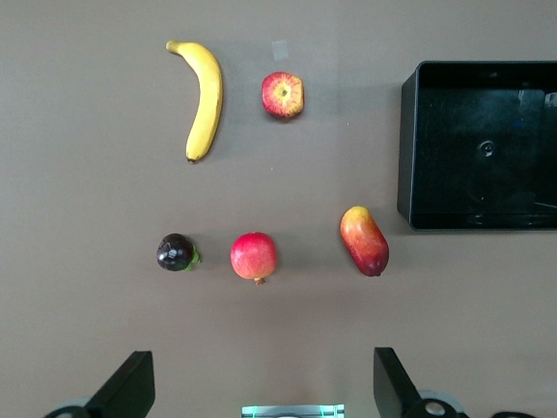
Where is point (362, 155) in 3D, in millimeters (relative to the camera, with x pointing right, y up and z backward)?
(142, 89, -629)

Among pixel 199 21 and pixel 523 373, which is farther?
pixel 523 373

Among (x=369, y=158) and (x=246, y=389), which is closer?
(x=369, y=158)

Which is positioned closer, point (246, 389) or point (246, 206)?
point (246, 206)

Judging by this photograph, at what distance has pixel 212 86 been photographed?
23.18 inches

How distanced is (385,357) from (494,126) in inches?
23.99

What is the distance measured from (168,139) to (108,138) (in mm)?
101

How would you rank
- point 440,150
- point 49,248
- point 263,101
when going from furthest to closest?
point 49,248 > point 440,150 > point 263,101

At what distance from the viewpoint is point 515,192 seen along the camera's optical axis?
63.1 cm

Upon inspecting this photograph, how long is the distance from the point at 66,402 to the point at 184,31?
0.713 m

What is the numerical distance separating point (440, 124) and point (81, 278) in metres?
0.681

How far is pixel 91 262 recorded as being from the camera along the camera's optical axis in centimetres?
67.0

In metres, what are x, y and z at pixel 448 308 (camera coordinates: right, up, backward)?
(0.310, -0.181, -0.666)

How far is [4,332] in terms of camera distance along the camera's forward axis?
27.44 inches

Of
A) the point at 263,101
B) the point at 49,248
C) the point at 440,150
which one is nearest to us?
the point at 263,101

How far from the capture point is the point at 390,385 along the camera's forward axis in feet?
0.397

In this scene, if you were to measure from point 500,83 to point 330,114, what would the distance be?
0.911ft

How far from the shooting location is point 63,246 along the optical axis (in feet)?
2.191

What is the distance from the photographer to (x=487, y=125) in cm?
61.5

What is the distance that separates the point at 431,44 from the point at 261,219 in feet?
1.311

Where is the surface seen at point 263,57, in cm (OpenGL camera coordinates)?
(-2.5, 24.5, -60.9)

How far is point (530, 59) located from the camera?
598 mm

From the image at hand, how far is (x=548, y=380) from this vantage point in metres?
0.683
